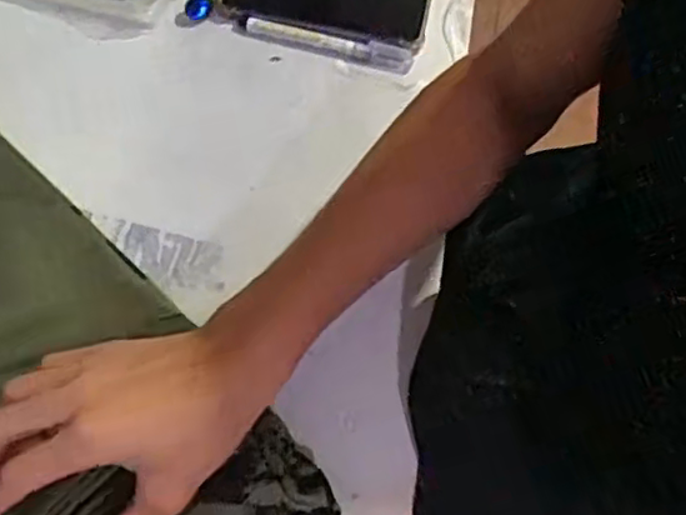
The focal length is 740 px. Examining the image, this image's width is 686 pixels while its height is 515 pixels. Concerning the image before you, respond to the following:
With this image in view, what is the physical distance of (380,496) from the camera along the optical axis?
0.44 metres

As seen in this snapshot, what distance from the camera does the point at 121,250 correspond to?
49.1 cm

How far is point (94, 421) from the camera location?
350 millimetres

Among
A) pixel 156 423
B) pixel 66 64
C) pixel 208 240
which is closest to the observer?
pixel 156 423

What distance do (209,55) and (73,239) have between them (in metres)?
0.19

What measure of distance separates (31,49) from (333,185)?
0.26 meters

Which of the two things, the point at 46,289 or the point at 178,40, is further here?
the point at 178,40

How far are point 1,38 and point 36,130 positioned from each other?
9.4cm

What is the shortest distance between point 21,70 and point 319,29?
0.753 ft

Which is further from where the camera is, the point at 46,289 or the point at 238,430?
the point at 46,289

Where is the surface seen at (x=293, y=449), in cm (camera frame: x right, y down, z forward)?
(-3.0, 10.9, 42.8)

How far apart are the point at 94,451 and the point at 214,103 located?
292 mm

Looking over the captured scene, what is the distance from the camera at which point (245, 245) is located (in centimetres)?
49.7

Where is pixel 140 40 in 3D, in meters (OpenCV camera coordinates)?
(-0.160, -0.171, 0.565)

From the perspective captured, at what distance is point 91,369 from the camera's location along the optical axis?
1.199 feet

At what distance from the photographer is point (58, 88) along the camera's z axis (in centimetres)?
54.0

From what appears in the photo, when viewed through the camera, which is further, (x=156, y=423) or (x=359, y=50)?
(x=359, y=50)

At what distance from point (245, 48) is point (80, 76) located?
128 millimetres

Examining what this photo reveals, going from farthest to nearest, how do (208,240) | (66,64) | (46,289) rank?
(66,64), (208,240), (46,289)

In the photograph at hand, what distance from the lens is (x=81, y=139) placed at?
20.54 inches

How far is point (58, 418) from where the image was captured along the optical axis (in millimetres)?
355

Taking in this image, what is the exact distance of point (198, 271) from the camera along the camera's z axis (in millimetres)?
488

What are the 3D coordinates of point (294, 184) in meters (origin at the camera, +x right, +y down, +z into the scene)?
(-0.035, -0.052, 0.520)
